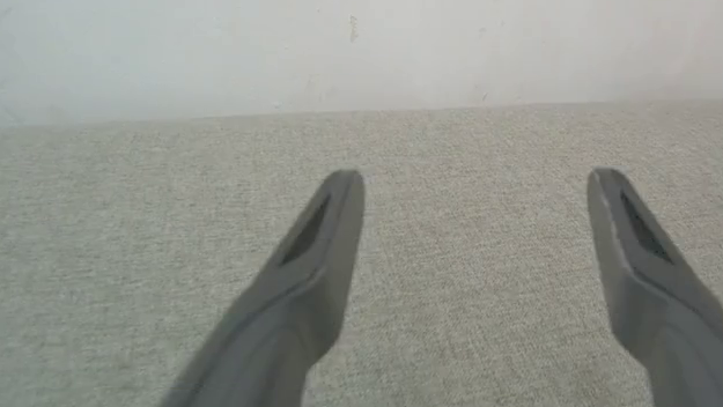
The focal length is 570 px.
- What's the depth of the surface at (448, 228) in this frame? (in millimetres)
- around 232 millimetres
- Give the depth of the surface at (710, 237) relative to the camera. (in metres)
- around 0.23 metres
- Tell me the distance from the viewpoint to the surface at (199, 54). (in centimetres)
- around 47 centimetres
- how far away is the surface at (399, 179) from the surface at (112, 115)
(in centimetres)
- around 31 centimetres
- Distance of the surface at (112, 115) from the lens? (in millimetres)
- around 489 millimetres
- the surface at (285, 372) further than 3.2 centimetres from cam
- yes
